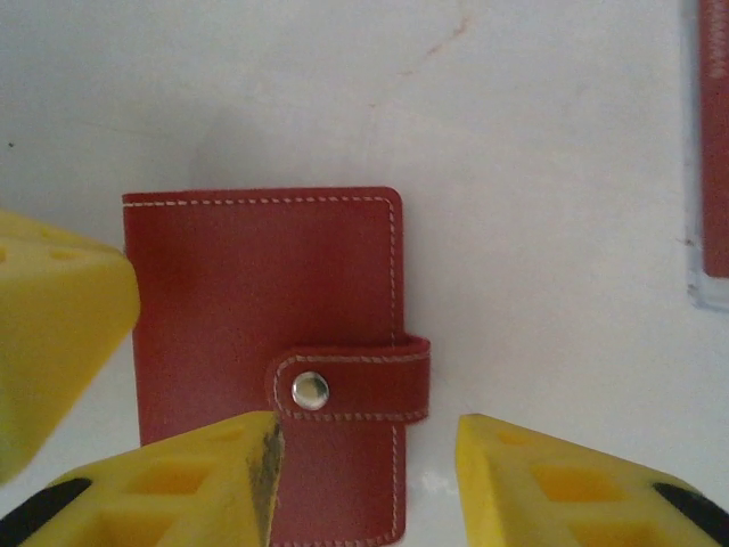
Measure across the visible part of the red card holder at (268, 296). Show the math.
Real span: about 8.1 cm
Opposite edges: (136, 375), (430, 361)
Span in pixels = sqrt((430 - 136)^2 + (375 - 361)^2) = 294 px
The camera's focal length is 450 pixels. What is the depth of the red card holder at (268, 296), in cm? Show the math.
Depth = focal length * real span / span in pixels = 450 * 8.1 / 294 = 12.4 cm
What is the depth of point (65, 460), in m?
0.14
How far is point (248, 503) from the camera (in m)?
0.07
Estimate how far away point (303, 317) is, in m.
0.12
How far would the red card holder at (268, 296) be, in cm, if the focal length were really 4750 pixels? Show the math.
Depth = focal length * real span / span in pixels = 4750 * 8.1 / 294 = 130.9 cm
